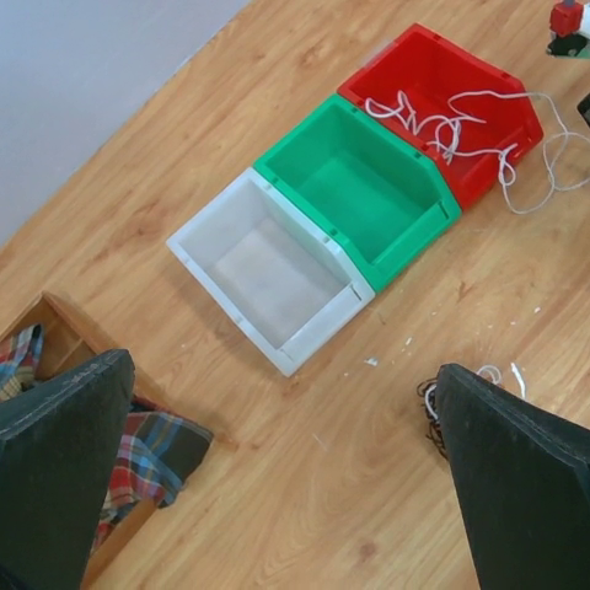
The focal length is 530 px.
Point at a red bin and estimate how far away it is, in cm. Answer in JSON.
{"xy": [422, 66], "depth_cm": 59.6}
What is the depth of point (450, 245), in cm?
55.5
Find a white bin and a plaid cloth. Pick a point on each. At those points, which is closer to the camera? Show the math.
White bin: pixel (280, 277), depth ≈ 58.8 cm
Plaid cloth: pixel (165, 443), depth ≈ 45.2 cm
Comparison: 45.2 < 58.8
Closer to the camera: plaid cloth
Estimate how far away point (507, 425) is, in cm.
9.9
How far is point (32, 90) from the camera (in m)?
0.62
